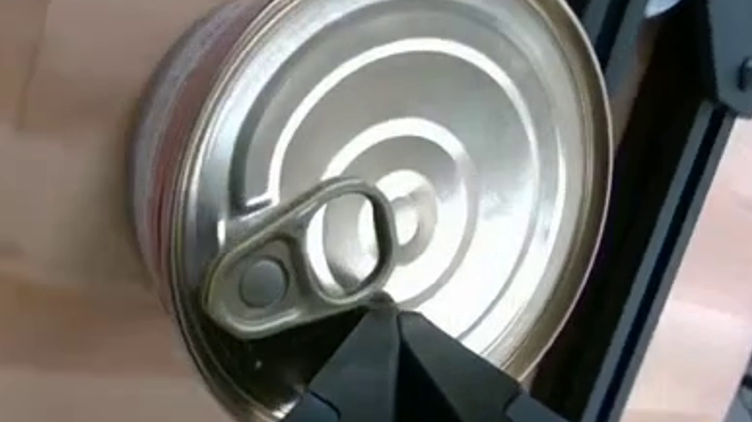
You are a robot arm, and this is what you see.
Depth estimate for the silver pull-tab tin at (263, 290), please.
Answer: Approx. 0.105 meters
The gold-lidded tin at (401, 76) — depth?
Answer: Approx. 0.114 meters
How much jaw opening does the silver pull-tab tin at (263, 290) require?
Answer: Approx. 0.021 meters
How far does the silver pull-tab tin at (263, 290) sit from the gold-lidded tin at (401, 76)?
Answer: Approx. 0.046 meters
